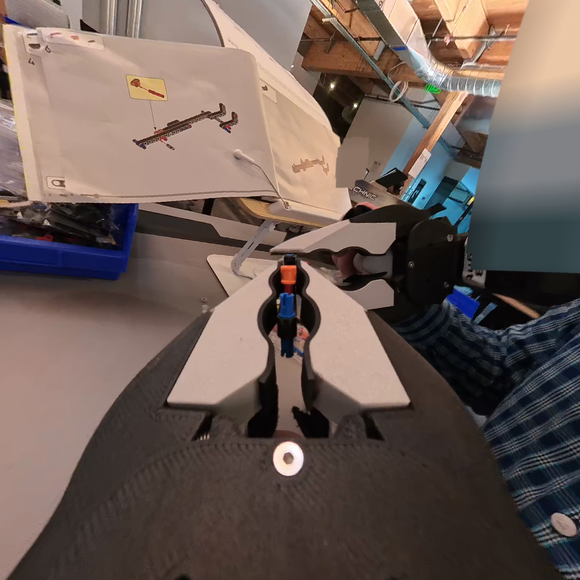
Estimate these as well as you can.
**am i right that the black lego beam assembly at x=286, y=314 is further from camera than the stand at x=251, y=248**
no

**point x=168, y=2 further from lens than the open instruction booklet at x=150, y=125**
yes

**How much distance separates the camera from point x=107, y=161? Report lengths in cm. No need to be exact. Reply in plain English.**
Estimated at 27 cm.

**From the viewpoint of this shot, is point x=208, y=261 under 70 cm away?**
yes

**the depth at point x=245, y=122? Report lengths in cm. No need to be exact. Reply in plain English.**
I'd estimate 32 cm.

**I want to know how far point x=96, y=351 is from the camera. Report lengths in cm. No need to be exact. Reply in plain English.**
About 25 cm.

